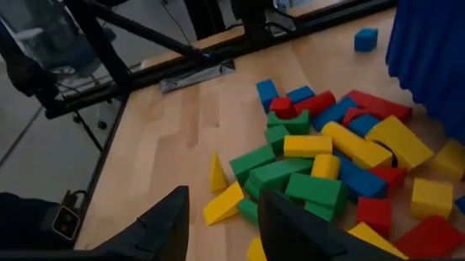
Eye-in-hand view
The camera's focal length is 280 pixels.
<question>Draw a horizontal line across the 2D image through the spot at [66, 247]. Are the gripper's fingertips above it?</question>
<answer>yes</answer>
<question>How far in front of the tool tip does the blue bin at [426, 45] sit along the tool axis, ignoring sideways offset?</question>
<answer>0.221m</answer>
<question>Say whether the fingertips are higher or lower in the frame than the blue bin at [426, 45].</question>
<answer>lower</answer>
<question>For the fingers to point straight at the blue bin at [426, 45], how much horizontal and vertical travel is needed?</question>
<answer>0.237m to the right, 0.062m up</answer>
